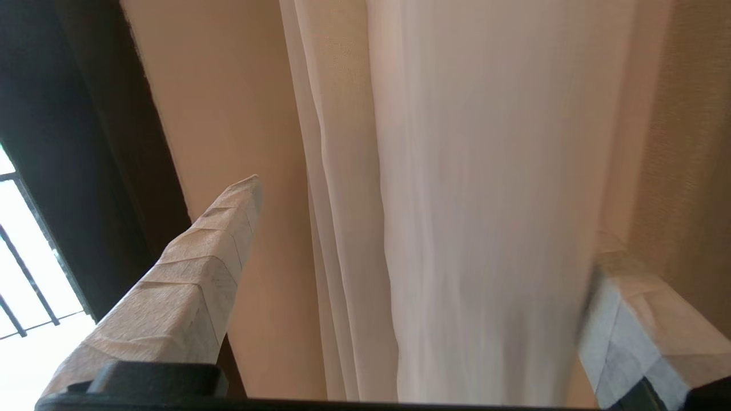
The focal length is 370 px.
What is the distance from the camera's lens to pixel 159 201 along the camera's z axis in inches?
12.48

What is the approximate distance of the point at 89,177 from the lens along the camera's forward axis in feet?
0.995

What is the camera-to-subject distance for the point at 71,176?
11.84 inches

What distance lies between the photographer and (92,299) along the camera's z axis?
342 mm

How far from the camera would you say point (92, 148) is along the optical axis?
0.293 metres

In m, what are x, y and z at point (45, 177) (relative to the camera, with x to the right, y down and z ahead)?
(-0.268, -0.030, 0.297)

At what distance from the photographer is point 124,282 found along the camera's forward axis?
34.4cm

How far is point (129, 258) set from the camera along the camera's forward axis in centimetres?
33.6

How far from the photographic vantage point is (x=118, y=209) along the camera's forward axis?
31.8 centimetres

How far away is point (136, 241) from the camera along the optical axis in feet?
1.087
